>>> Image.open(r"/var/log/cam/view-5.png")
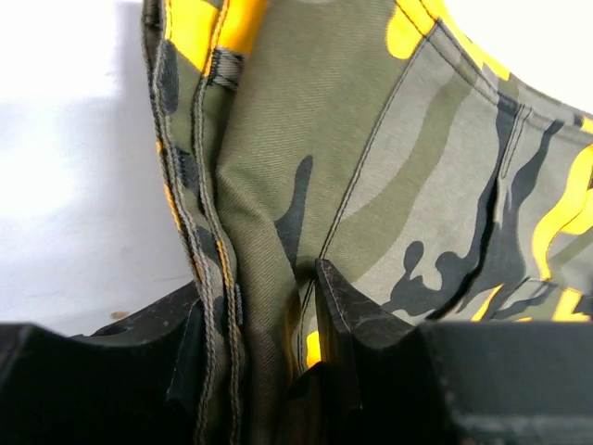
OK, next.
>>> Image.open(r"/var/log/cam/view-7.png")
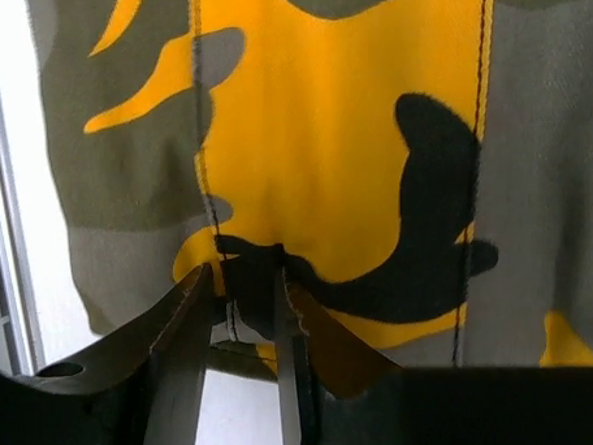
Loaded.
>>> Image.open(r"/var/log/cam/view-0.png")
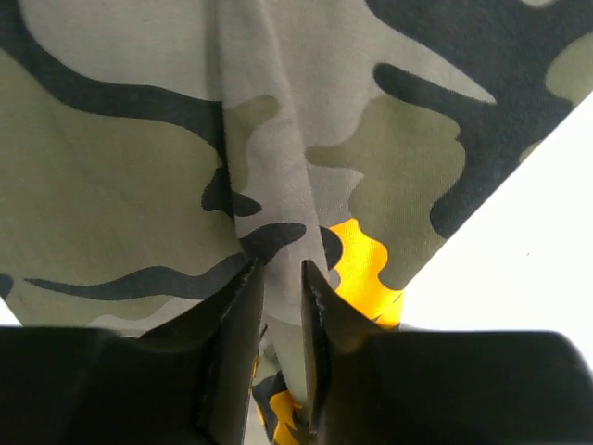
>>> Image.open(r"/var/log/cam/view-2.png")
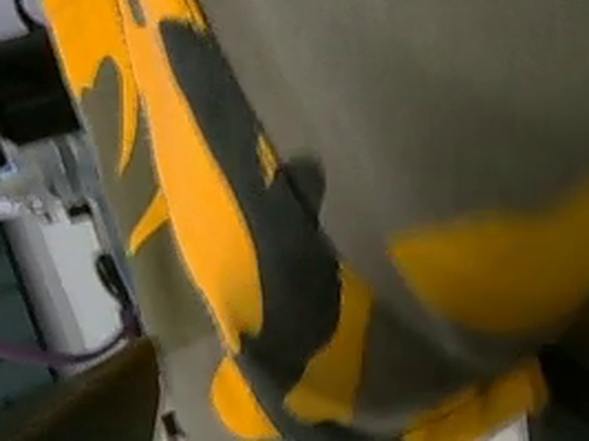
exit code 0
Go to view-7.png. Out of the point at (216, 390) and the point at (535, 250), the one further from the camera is the point at (216, 390).
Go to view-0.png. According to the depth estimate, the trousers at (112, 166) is 13.6 centimetres from the camera.
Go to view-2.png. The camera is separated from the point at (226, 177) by 12.2 centimetres.
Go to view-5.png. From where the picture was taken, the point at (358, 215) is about 15.9 centimetres away.
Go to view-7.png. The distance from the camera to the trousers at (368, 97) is 11.5 centimetres.
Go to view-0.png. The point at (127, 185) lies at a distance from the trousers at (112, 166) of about 0.9 centimetres.
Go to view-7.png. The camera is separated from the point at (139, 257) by 14.6 centimetres.
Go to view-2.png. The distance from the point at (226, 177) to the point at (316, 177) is 1.8 centimetres.
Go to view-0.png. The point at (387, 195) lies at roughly 15.8 centimetres from the camera.
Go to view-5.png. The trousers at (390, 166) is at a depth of 16.7 centimetres.
